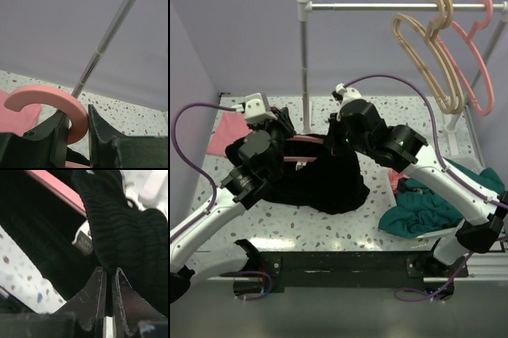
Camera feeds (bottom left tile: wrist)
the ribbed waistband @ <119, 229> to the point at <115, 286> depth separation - 4.3 cm.
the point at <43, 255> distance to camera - 17.8 cm.
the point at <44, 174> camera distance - 17.4 cm.
